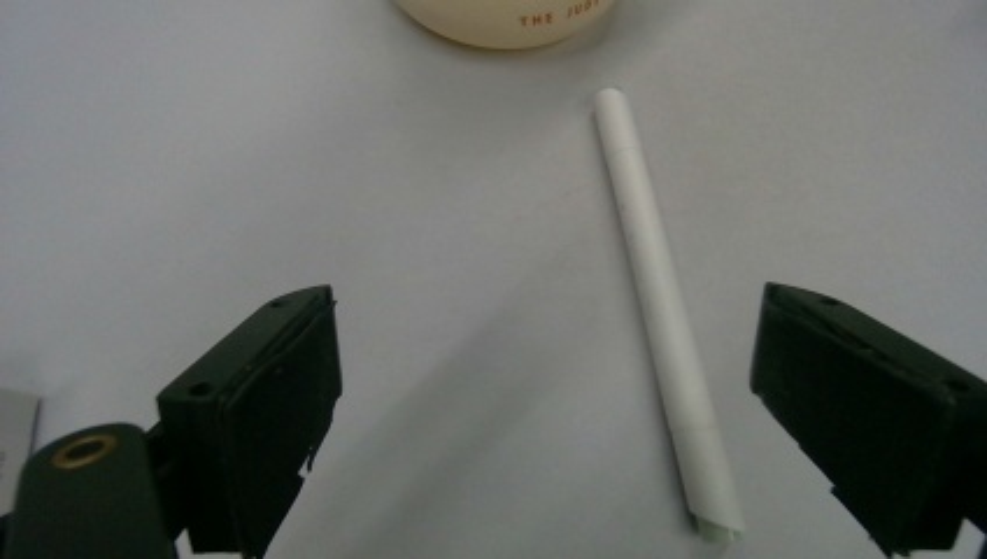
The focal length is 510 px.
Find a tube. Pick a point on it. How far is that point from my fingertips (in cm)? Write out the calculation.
Where the fingertips would meet: at (537, 313), depth ≈ 11.4 cm
Tube: at (659, 303), depth ≈ 15.2 cm
Forward = object depth − fingertip depth = 15.2 − 11.4 = 3.8 cm
Right of the fingertips ≈ 4.0 cm
Down from the fingertips ≈ 0.0 cm
Straight-line distance = √(forward² + right² + down²) = √(3.8² + 4.0² + 0.0²) = 5.5 cm
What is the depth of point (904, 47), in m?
0.207
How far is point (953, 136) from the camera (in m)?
0.191
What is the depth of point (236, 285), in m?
0.160
